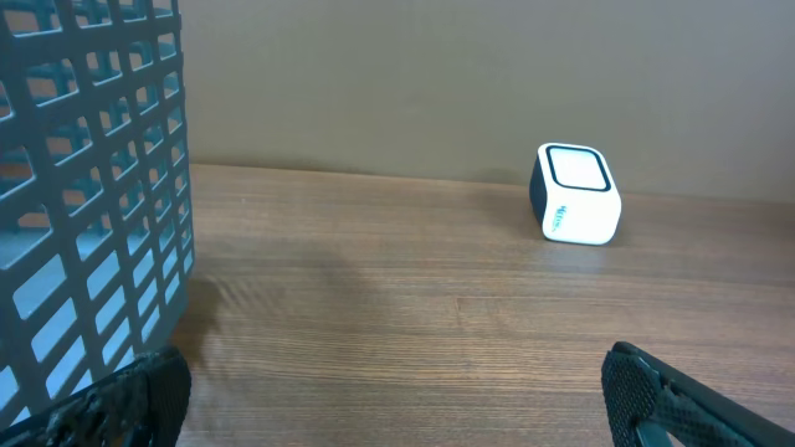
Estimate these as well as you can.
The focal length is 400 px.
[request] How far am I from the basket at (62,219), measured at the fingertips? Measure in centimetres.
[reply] 15.3 cm
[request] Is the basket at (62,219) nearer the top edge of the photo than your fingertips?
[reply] yes
